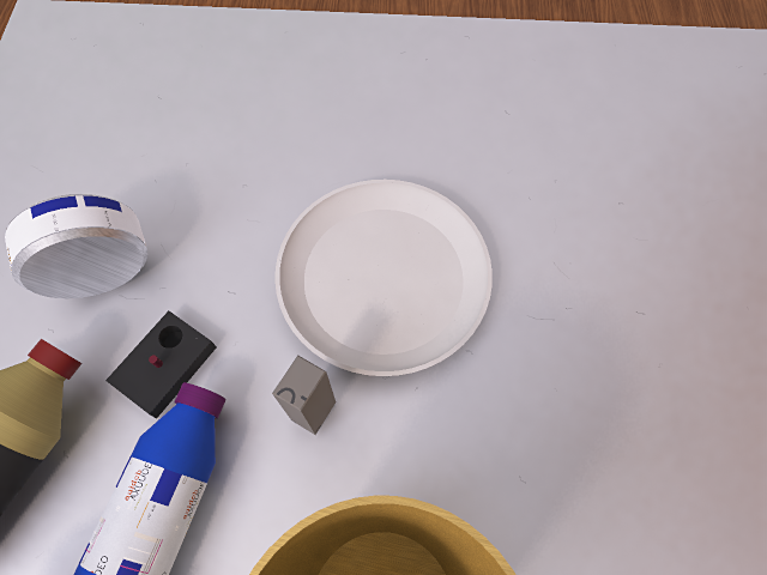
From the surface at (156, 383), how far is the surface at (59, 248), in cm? 11
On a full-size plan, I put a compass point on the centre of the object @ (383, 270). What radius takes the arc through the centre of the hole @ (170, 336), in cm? 16
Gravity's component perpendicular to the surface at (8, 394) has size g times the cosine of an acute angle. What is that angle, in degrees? 37
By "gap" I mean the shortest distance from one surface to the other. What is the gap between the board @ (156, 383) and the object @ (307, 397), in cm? 8
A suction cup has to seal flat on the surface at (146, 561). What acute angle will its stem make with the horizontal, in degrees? 47
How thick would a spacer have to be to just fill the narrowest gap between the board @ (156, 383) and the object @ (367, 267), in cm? 5
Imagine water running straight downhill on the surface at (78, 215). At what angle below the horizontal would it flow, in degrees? 24
